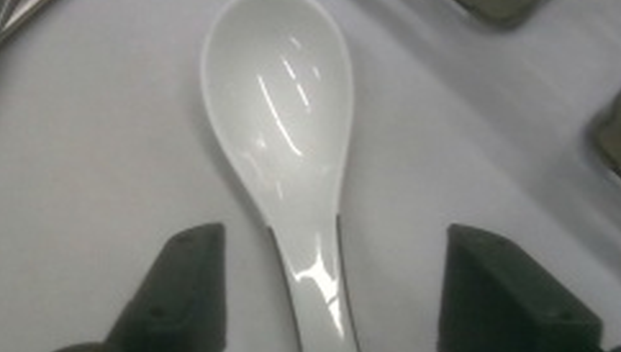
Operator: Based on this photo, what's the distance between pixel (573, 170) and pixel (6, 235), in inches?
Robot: 6.5 inches.
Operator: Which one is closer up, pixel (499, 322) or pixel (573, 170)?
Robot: Pixel (499, 322).
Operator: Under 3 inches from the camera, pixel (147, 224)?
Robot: No.
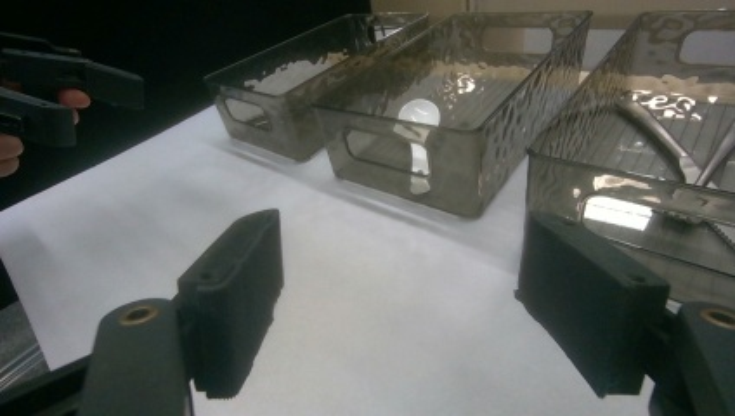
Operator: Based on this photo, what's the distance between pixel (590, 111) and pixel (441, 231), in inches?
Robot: 5.9 inches.
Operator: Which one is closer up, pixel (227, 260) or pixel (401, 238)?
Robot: Pixel (227, 260).
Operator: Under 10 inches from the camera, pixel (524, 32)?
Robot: No.
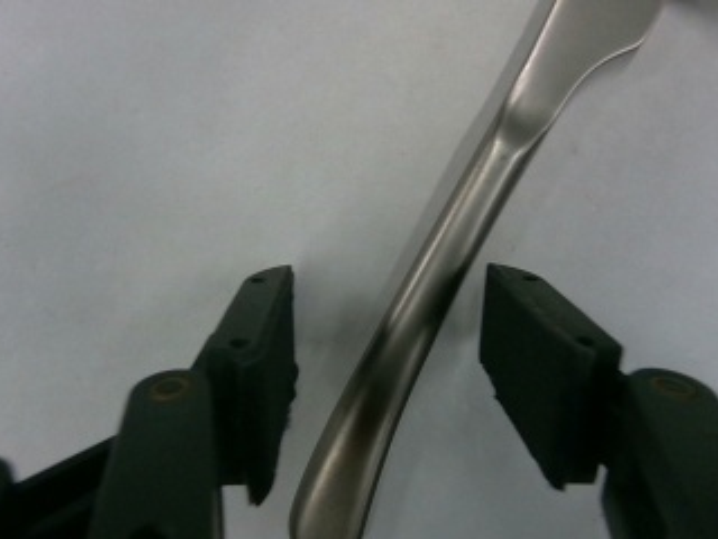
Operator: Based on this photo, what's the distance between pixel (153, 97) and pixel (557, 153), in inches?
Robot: 3.7 inches.
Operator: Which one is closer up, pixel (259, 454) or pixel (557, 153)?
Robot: Pixel (259, 454).
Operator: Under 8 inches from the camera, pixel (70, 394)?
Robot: Yes.
